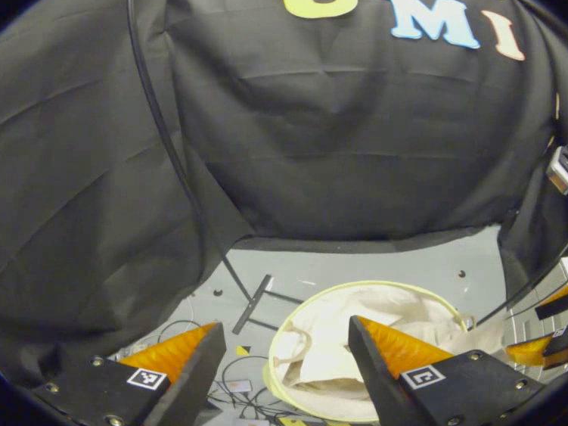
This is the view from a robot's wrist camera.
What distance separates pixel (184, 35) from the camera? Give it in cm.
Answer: approximately 64.1cm
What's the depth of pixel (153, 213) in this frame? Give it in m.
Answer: approximately 0.886m
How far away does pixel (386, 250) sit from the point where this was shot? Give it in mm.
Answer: approximately 1080mm
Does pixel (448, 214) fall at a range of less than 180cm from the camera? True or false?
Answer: true
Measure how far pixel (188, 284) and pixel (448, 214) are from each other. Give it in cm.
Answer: approximately 134.5cm
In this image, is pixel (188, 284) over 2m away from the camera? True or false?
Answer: false
